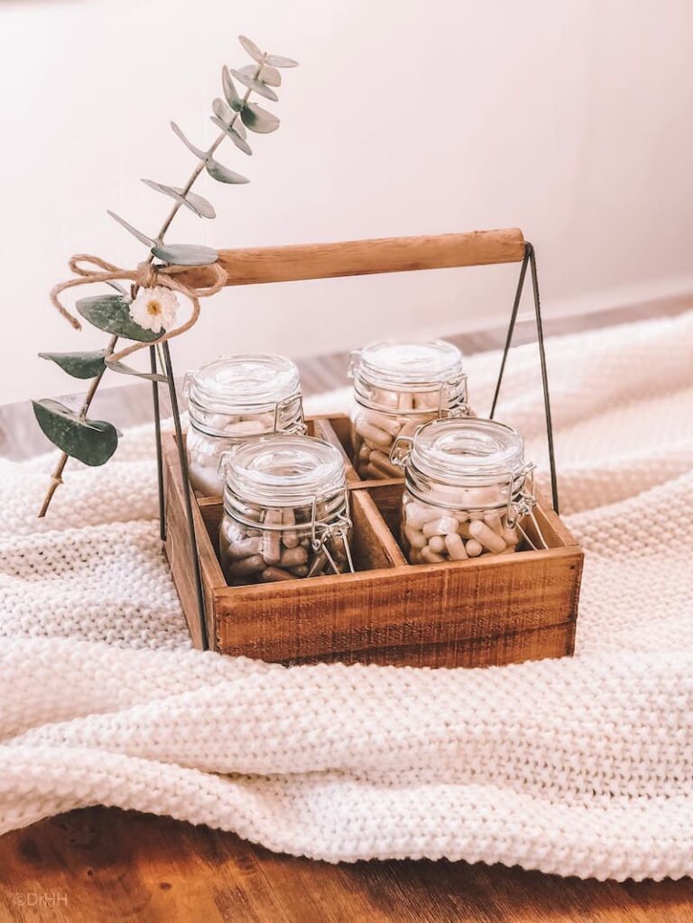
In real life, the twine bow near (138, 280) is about 8.3 centimeters long.
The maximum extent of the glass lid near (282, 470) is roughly 6.5 centimeters.
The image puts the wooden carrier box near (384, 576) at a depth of 92.4 centimeters.
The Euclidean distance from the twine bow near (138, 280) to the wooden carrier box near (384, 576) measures 19.8 centimeters.
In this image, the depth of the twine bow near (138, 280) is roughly 92.1 centimeters.
